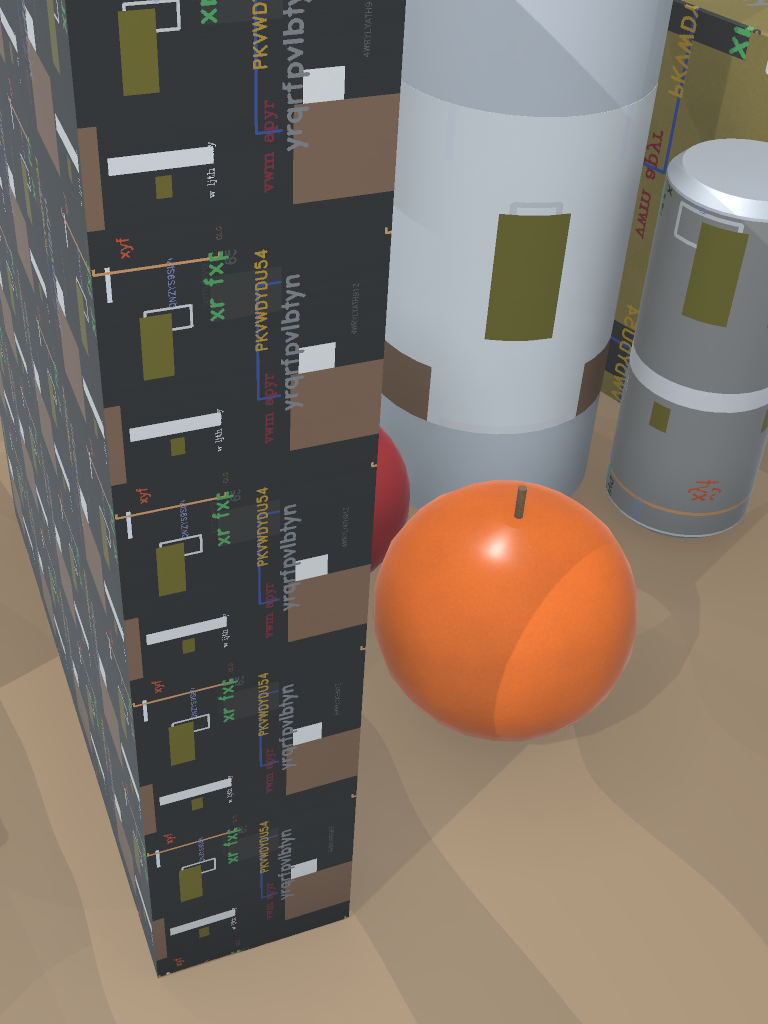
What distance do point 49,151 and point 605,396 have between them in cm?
36.4

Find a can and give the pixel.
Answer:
(699,349)

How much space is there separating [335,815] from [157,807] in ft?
0.159

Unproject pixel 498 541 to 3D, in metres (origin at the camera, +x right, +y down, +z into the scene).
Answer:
(0.032, 0.008, 0.378)

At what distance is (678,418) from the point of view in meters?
0.460

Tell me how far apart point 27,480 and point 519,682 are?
0.523 ft

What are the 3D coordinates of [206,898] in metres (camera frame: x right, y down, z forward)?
(-0.044, 0.095, 0.333)

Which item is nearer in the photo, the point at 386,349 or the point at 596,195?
the point at 596,195

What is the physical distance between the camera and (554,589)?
1.219 feet

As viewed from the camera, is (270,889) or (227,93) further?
(270,889)

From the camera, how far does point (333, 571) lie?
28.0 centimetres

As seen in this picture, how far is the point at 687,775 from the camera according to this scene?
1.341 feet

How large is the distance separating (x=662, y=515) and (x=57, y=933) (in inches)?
9.90

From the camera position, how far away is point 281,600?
28.0 centimetres

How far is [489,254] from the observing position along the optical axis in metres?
0.427

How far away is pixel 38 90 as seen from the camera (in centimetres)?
23.0

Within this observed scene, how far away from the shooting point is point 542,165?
1.339ft

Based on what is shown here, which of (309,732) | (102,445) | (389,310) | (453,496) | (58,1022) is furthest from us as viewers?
(389,310)
